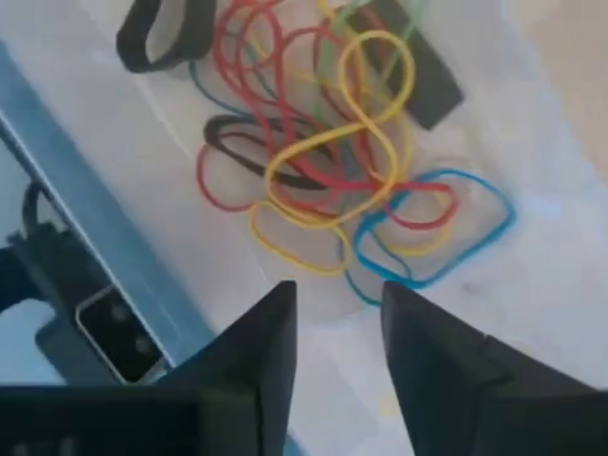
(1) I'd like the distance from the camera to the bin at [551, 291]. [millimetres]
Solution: Roughly 188 millimetres.
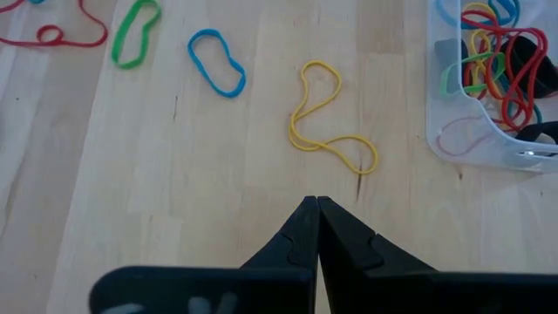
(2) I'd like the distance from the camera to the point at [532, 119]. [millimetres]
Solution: Roughly 249 millimetres.
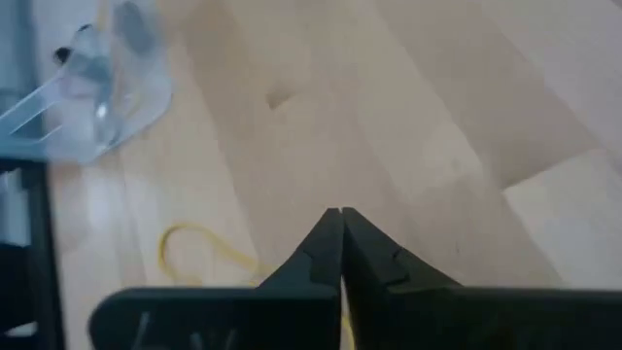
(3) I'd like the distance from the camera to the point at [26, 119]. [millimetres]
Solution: Roughly 207 millimetres.
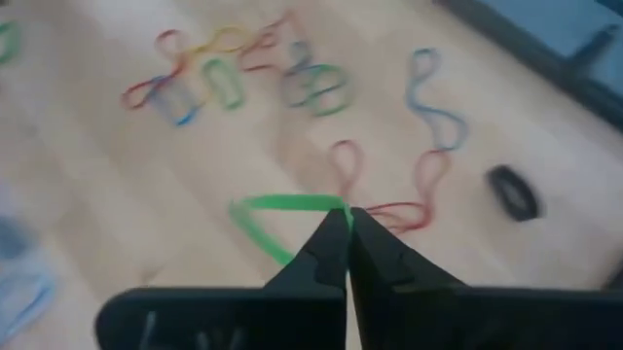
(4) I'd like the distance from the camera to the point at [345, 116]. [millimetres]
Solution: Roughly 365 millimetres.
